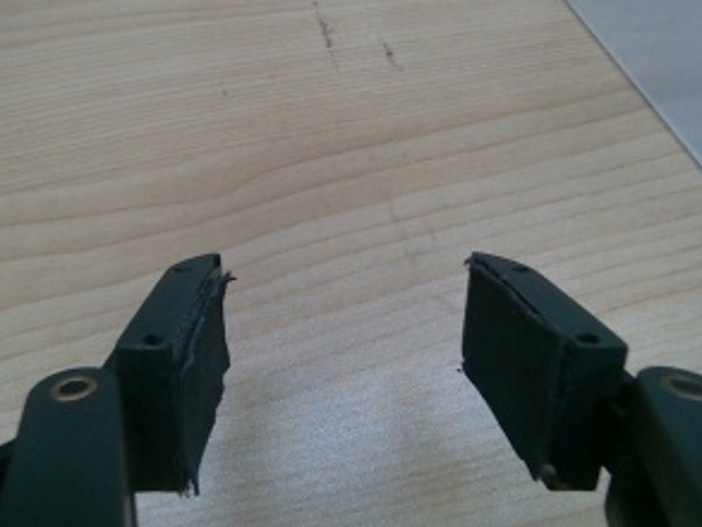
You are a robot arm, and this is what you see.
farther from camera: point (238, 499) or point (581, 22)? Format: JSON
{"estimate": "point (581, 22)"}

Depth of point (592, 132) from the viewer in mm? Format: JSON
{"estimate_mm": 184}

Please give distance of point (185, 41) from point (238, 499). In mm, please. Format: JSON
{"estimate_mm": 167}

